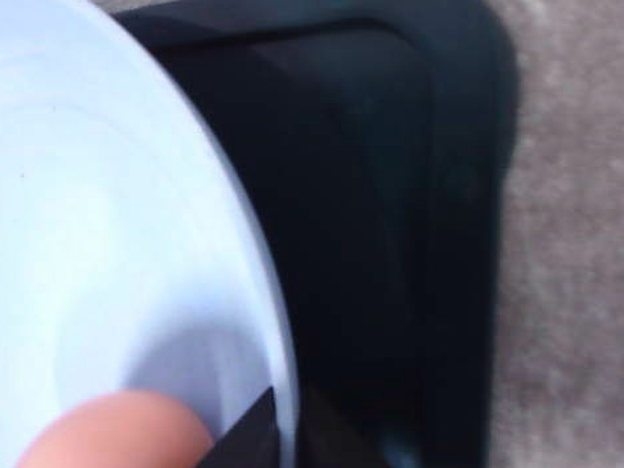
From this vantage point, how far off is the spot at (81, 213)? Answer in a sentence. The distance between the lens and the spot at (81, 213) is 6.3 inches.
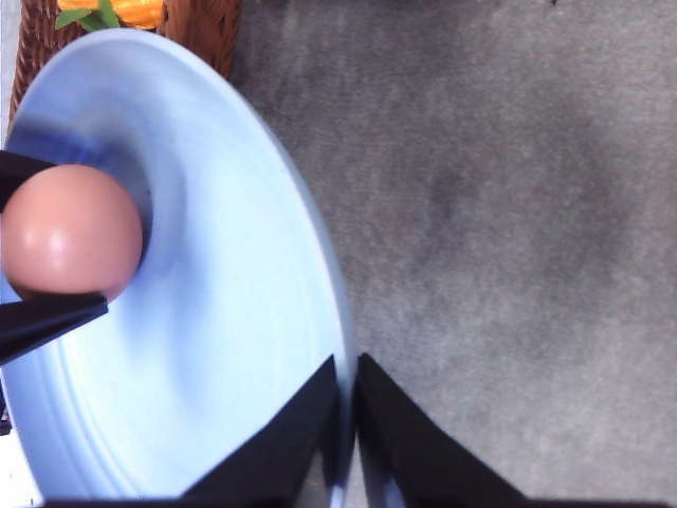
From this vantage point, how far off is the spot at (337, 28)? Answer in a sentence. The distance between the lens and the spot at (337, 28) is 10.1 inches.
